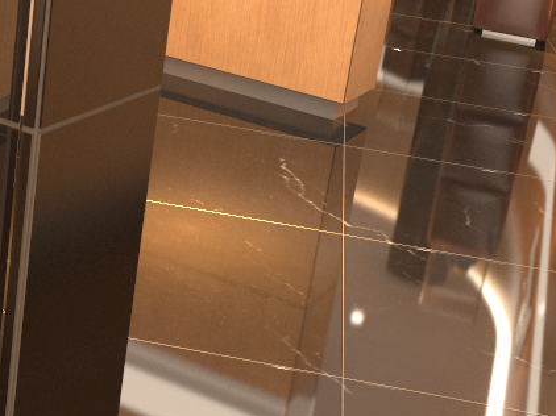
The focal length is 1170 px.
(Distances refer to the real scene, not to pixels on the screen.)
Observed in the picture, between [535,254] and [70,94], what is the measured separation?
268 cm

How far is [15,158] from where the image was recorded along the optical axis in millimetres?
1850

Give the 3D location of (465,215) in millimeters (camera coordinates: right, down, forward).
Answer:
(703, 24, 4504)

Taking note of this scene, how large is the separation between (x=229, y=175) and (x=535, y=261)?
1158mm

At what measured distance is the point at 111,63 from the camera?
199 cm

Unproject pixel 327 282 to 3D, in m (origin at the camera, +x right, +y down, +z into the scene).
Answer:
(0.15, 0.23, 3.74)

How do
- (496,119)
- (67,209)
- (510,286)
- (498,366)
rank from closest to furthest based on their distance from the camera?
(67,209)
(498,366)
(510,286)
(496,119)

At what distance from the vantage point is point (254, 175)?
14.9 ft

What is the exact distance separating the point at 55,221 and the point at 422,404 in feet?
4.80

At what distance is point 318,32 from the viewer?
5227 mm

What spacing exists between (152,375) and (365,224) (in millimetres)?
1423

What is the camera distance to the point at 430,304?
3.71 metres

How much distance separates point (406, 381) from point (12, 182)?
5.44 feet

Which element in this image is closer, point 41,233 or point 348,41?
point 41,233

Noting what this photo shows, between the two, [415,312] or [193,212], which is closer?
[415,312]

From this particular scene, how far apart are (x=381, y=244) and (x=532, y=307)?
0.56 metres

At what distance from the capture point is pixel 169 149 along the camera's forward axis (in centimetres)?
466

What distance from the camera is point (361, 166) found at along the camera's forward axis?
4837 mm

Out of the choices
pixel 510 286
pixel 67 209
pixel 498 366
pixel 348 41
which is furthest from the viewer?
pixel 348 41

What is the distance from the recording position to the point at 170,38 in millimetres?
5547

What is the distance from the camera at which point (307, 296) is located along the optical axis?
362 centimetres

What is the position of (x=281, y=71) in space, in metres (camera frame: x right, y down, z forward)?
(0.01, -0.63, 5.36)

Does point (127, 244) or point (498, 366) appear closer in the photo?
point (127, 244)
